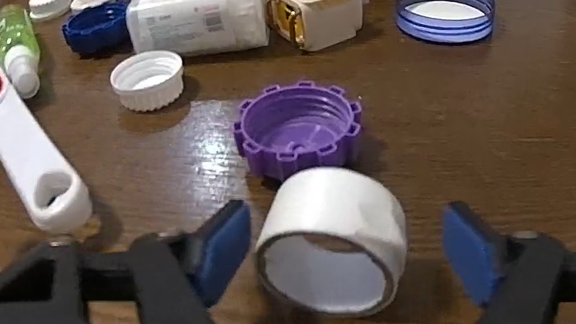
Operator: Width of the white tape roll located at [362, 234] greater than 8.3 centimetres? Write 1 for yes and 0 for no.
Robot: 0
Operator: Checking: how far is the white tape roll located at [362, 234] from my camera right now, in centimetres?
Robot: 12.9
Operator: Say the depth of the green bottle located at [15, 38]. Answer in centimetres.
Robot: 28.0
